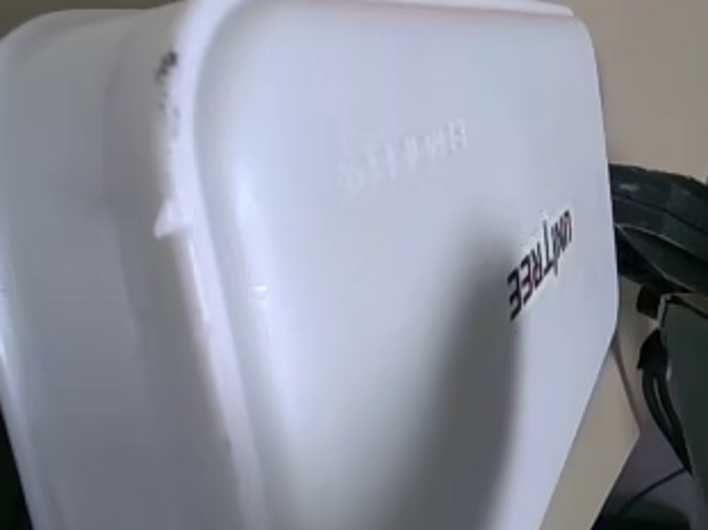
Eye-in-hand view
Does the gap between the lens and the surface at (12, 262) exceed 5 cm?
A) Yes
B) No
A
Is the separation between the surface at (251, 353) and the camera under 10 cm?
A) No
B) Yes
B
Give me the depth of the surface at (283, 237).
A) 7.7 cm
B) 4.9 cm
A
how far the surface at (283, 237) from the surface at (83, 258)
1.7 cm
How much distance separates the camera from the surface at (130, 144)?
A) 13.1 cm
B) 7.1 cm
B
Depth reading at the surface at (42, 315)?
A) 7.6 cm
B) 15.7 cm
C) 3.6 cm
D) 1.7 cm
A
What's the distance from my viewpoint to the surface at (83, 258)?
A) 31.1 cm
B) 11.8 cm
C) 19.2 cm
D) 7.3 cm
D
